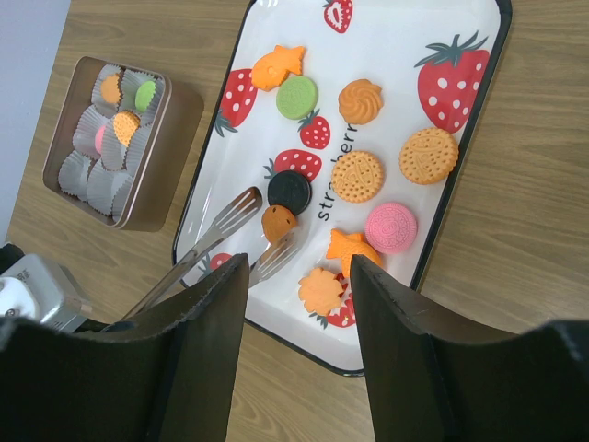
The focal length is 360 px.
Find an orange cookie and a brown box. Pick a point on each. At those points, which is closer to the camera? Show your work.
Orange cookie: at (428, 158), depth: about 28.8 cm
Brown box: at (179, 112), depth: about 40.2 cm
Comparison: 28.8 < 40.2
Answer: orange cookie
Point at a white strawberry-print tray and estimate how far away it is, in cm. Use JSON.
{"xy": [430, 51], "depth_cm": 31.0}
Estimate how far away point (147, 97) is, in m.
0.446
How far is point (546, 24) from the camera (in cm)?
27.6
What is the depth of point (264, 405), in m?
0.361
